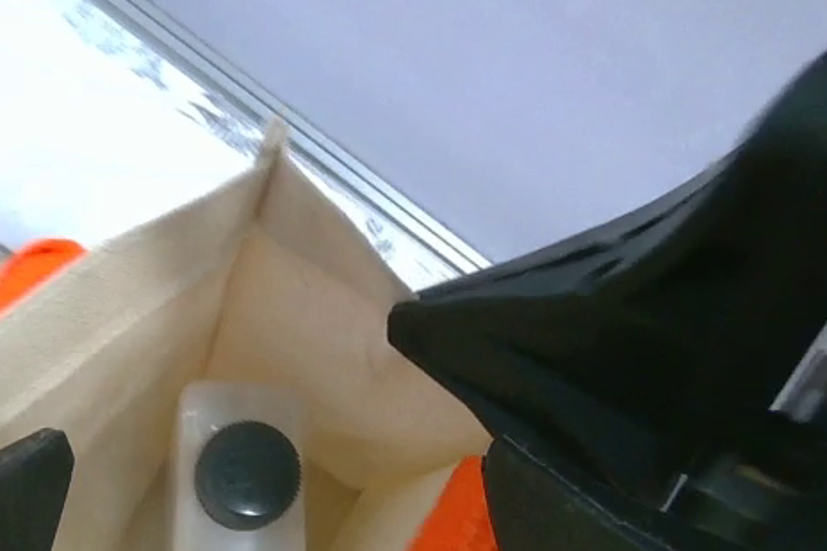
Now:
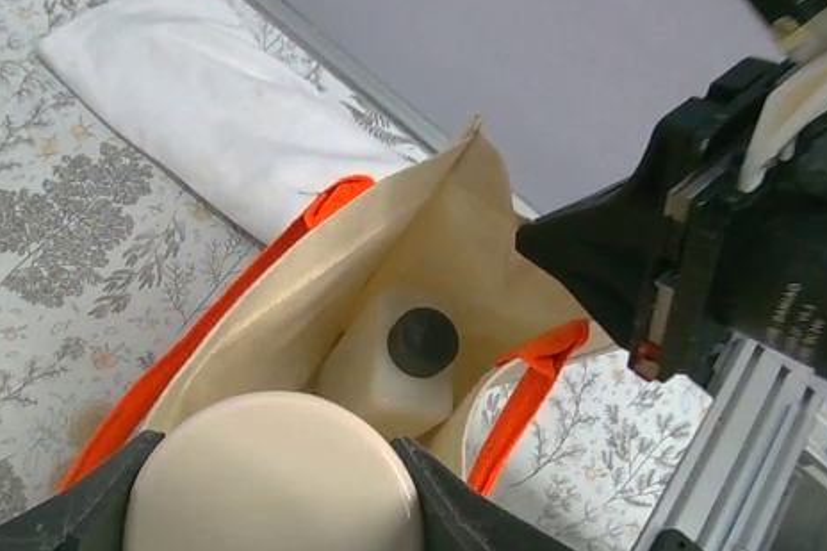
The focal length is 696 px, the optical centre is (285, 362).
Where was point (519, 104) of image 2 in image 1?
[412, 96]
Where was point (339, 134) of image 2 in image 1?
[185, 146]
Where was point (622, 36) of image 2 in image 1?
[532, 7]
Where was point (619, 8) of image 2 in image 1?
out of view
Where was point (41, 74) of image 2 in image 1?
out of view
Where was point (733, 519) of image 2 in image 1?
out of view
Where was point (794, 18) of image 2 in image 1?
moved
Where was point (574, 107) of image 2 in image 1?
[478, 99]
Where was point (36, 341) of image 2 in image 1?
out of view
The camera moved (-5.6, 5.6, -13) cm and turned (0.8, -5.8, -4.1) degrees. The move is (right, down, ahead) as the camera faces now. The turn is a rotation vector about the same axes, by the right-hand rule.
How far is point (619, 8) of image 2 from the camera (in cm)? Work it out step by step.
In image 1: out of view, so can't triangulate
Depth ≈ 51.9 cm
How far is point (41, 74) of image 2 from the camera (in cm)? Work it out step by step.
In image 1: out of view, so can't triangulate
Depth ≈ 56.9 cm
